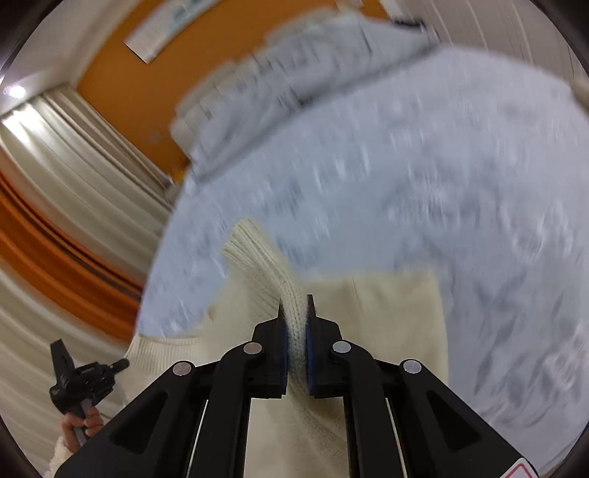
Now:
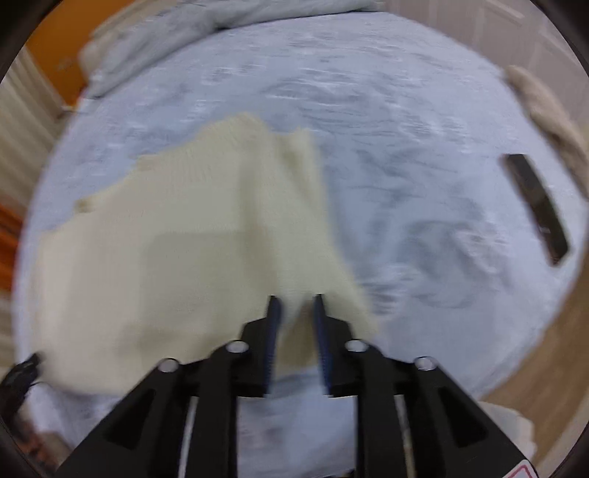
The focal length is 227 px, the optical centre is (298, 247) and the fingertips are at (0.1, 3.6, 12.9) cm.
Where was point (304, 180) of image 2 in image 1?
[433, 333]
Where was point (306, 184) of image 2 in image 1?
[435, 339]
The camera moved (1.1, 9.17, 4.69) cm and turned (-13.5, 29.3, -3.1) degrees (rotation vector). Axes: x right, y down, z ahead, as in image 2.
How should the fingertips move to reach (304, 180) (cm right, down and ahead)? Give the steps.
Match in image 1: (433, 333)
Lens distortion: too large to triangulate
Depth by eye ≈ 18.8 cm
Right of the camera ≈ 0.5 cm
Down from the camera ≈ -5.8 cm
From the fingertips = (right, down, depth) − fingertips = (0.5, -5.8, 18.8) − (0.1, 3.6, 12.9) = (0.4, -9.4, 5.9) cm
Is that point where the fingertips would close? no
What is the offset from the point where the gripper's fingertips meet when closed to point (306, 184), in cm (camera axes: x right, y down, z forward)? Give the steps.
Match in image 1: (435, 339)
Lens distortion: too large to triangulate
Depth by eye ≈ 18.6 cm
Right of the camera = (x − centre x) × depth / focal length = (306 − 298) × 18.6 / 227 = 0.7 cm
Down from the camera = (y − centre y) × depth / focal length = (184 − 247) × 18.6 / 227 = -5.2 cm
From the fingertips = (right, down, depth) − fingertips = (0.7, -5.2, 18.6) − (0.1, 3.6, 12.9) = (0.6, -8.8, 5.7) cm
Is that point where the fingertips would close? no
